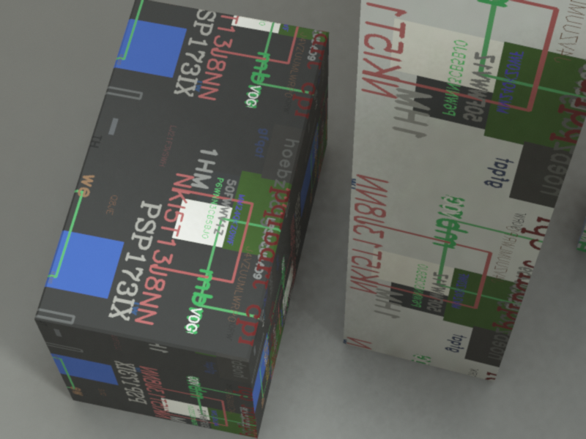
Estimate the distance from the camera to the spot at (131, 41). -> 464 mm
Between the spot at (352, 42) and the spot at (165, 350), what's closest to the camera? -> The spot at (165, 350)
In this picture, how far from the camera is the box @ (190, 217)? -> 437 mm
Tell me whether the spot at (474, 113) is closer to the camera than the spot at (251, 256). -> Yes
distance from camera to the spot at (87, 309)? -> 424 mm
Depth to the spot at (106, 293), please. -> 427 mm
